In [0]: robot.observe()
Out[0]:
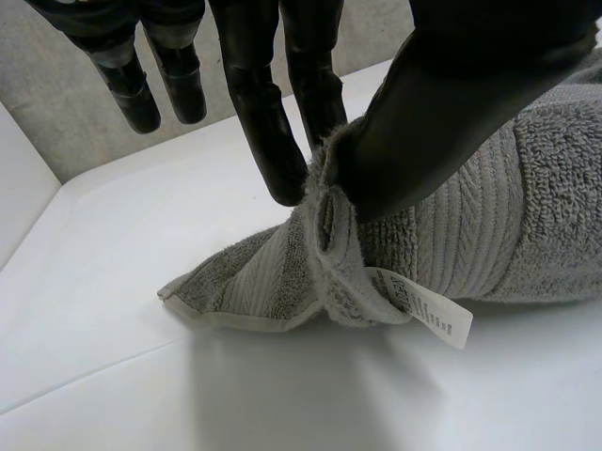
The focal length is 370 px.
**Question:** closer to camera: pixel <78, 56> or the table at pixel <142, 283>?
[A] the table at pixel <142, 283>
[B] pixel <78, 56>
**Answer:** A

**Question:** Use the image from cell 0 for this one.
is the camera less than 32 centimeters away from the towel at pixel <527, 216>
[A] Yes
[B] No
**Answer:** A

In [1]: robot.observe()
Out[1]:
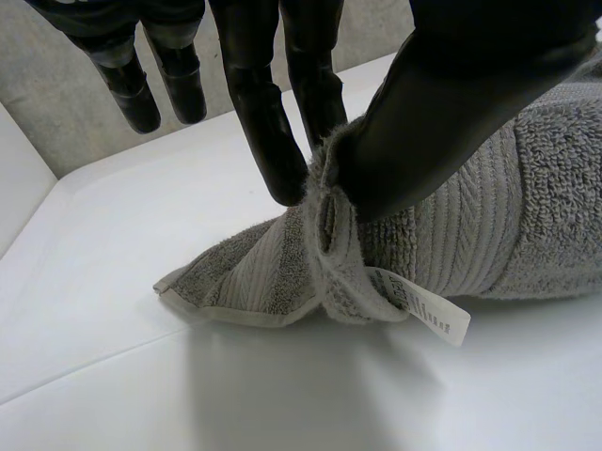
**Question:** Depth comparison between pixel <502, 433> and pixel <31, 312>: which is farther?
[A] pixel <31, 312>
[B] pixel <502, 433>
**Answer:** A

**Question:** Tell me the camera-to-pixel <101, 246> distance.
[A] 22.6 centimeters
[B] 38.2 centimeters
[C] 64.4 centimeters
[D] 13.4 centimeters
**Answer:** B

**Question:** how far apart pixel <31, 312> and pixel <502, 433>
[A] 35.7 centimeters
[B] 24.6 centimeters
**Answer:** A

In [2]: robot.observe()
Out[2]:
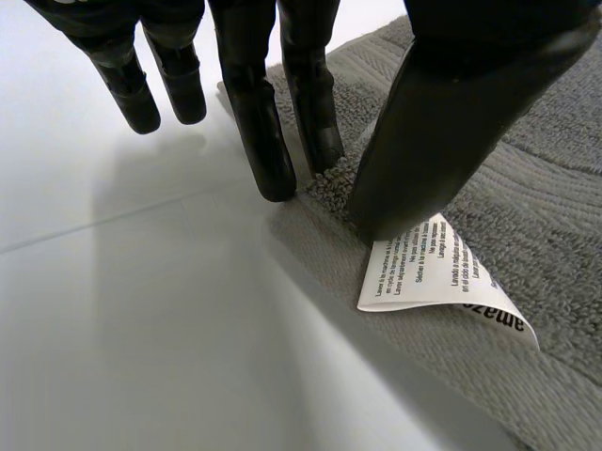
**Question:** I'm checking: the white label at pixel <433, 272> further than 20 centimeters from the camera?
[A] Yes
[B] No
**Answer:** B

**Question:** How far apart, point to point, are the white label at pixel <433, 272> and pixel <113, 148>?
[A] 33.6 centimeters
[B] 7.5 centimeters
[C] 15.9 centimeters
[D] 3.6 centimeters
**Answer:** C

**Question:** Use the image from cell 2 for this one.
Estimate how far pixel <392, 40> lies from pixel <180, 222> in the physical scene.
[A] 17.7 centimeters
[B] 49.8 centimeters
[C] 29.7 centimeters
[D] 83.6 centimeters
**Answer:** A

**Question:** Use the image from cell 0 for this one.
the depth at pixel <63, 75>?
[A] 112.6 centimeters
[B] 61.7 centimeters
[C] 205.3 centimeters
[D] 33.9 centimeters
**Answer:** B

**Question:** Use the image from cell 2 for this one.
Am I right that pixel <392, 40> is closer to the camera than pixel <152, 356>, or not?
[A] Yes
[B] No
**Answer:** B

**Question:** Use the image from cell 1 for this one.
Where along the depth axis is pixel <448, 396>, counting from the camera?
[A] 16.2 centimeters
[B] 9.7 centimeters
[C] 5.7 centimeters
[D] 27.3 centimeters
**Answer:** A

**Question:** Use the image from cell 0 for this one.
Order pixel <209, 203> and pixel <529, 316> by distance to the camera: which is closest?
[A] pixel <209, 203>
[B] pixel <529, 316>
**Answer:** B

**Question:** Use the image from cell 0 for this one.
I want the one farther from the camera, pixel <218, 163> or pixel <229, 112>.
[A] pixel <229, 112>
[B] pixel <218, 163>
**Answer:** A

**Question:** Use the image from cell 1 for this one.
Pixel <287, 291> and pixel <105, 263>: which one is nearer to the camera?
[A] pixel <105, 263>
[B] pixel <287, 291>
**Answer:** B

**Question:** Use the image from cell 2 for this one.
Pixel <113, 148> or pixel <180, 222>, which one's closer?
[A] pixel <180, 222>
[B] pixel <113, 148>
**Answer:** A

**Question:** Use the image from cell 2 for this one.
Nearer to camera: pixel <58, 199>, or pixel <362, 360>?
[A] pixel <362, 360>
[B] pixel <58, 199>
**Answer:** A

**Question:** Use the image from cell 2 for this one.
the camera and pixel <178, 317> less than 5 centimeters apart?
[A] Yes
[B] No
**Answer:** B

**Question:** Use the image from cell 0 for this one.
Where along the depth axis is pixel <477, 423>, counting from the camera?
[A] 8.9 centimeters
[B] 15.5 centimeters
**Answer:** B

